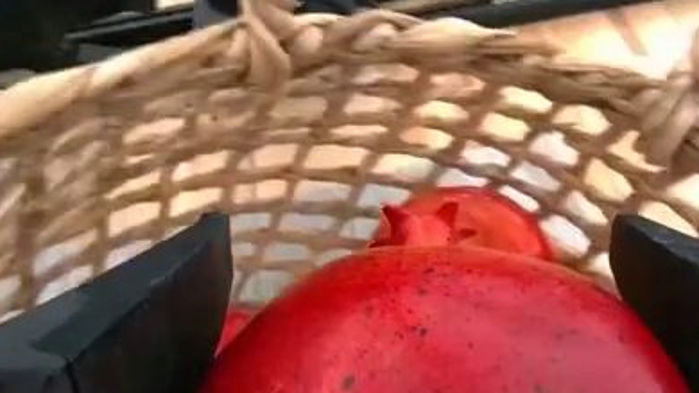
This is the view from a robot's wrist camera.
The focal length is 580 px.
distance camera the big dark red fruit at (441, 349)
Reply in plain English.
Depth: 7.0 cm.
